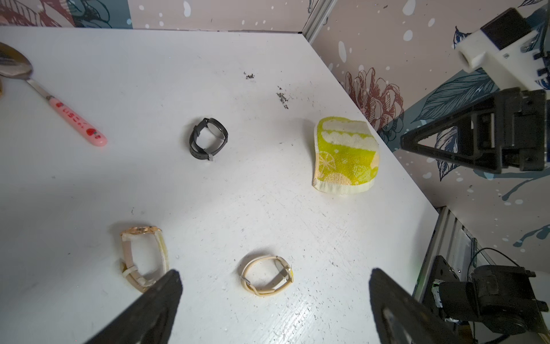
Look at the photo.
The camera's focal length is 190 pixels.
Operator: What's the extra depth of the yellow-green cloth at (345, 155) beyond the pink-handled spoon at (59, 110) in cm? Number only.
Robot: 13.1
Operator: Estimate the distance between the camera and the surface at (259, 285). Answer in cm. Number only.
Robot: 27.3
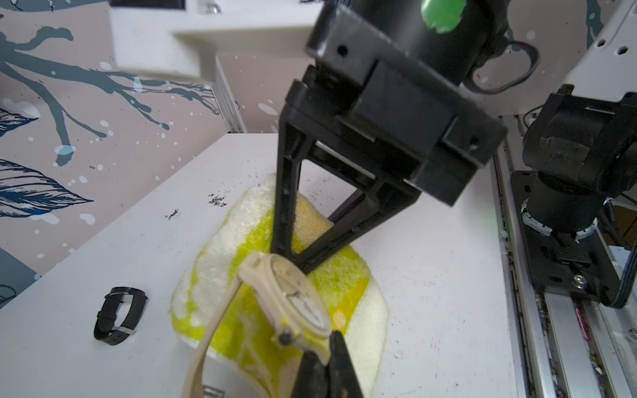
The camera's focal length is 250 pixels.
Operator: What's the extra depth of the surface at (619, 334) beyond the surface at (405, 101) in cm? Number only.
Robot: 14.7
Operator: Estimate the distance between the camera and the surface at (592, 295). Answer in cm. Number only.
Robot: 24.0
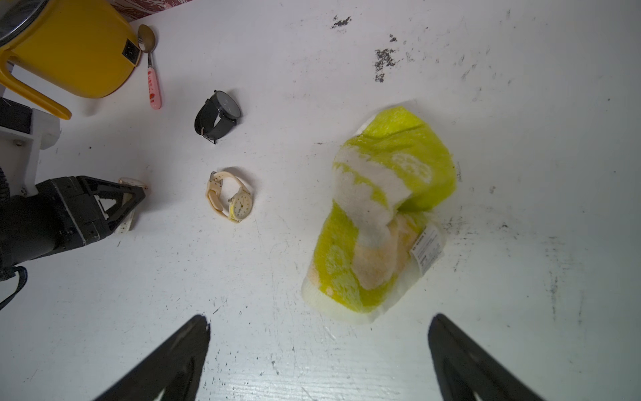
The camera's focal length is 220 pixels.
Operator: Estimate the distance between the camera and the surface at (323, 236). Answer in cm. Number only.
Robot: 17.6
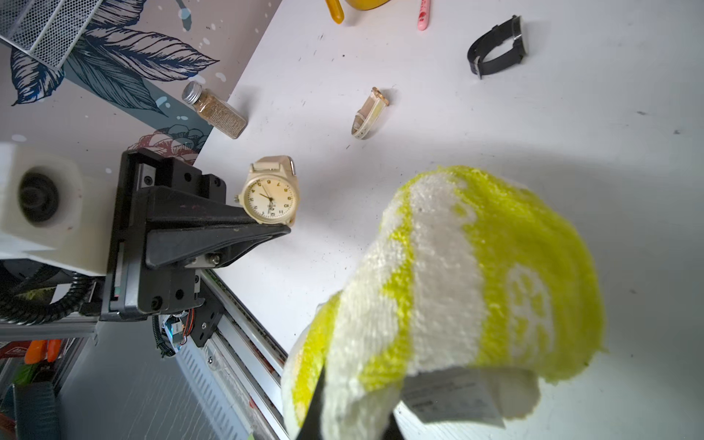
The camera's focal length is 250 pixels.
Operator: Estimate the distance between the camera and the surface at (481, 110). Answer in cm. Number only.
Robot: 30.4
